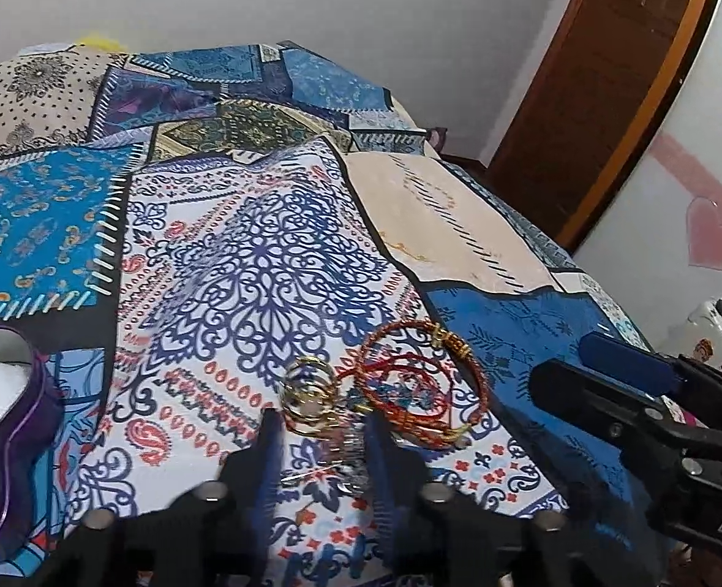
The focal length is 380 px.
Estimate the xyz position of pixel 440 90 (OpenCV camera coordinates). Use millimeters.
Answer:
(423, -1036, 1700)

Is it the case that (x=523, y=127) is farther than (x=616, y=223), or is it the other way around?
(x=523, y=127)

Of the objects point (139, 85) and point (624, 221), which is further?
point (624, 221)

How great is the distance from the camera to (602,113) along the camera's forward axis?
4.462 ft

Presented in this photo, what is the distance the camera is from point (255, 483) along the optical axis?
79mm

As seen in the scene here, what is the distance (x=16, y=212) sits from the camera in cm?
18.2

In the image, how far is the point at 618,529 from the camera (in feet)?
0.320

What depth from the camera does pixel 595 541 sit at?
0.054 meters

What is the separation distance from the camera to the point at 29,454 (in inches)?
3.84

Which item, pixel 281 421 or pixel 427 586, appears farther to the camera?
pixel 281 421

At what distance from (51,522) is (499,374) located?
204 millimetres

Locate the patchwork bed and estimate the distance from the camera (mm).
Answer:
(264, 262), 169 mm

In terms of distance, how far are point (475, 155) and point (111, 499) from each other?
95.72 inches

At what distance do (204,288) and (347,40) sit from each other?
1566 mm

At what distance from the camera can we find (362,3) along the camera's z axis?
3.919 feet

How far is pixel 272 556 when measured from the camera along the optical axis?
84 mm

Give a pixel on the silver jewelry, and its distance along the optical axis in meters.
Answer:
(345, 458), 0.118 meters

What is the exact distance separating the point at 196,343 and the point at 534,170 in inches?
81.56

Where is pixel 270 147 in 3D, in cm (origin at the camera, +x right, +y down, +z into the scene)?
(-9.8, -16.5, 39.1)
